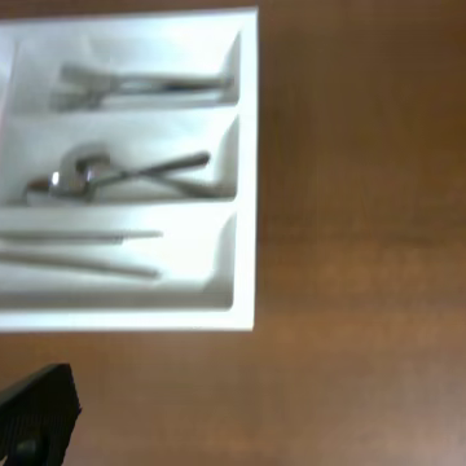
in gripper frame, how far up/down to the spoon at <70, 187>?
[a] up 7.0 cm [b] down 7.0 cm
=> [b]
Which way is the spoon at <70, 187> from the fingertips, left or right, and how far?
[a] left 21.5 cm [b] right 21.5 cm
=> [a]
